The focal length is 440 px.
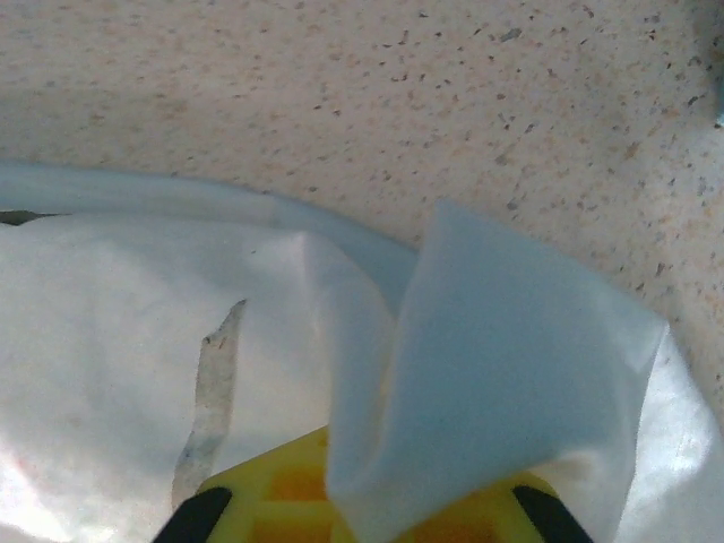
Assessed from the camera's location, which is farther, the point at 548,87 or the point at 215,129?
the point at 215,129

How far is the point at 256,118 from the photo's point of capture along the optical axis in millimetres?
182

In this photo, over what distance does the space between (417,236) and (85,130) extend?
161 millimetres

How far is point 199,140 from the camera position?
0.621 feet

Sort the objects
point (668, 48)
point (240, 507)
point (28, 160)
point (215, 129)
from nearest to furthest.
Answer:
point (240, 507), point (668, 48), point (215, 129), point (28, 160)

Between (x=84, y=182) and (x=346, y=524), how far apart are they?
0.21m

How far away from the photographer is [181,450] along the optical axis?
0.19 m

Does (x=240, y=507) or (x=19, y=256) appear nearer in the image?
(x=240, y=507)

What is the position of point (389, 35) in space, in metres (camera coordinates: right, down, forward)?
(0.010, -0.091, 0.167)

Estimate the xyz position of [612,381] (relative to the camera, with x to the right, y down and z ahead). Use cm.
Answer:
(8.5, 3.6, 15.1)

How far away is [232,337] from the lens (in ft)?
0.60

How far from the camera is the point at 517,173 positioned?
0.16 meters

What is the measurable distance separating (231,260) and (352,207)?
5.5cm

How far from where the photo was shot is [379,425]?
8.5 cm

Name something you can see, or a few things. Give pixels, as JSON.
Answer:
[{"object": "t-shirt", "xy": [509, 373]}]

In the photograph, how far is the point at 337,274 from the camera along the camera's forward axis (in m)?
0.17

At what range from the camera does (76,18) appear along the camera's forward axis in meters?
0.20

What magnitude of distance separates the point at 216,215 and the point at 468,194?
106mm
